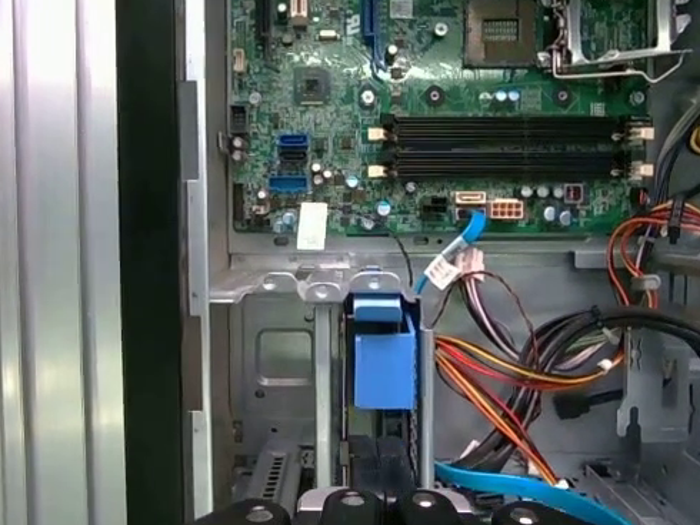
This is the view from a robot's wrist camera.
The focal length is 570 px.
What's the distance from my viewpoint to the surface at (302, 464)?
33 centimetres
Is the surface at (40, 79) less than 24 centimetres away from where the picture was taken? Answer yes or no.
no
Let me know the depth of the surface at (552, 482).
28 centimetres
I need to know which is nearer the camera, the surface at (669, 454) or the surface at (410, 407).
the surface at (410, 407)
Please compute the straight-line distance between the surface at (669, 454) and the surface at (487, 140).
20 centimetres
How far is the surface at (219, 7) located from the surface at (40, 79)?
13 centimetres
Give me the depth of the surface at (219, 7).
31 centimetres
